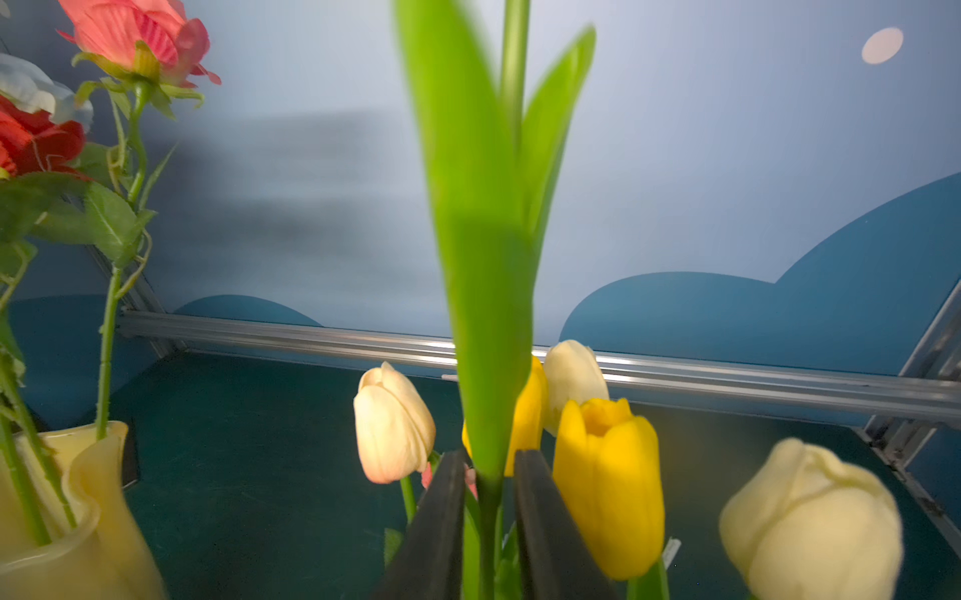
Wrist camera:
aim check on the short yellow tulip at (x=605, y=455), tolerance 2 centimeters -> no
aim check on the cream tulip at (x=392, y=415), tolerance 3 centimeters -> no
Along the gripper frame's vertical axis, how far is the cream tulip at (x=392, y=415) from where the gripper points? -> down 2.5 centimeters
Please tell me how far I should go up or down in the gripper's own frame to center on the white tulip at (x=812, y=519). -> down 0.7 centimeters
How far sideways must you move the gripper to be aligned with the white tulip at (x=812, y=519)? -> right 8.9 centimeters
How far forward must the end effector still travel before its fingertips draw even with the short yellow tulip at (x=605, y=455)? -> 0.6 centimeters
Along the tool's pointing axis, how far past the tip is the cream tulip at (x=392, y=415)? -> 4.4 centimeters
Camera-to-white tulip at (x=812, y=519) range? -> 9.1 centimeters
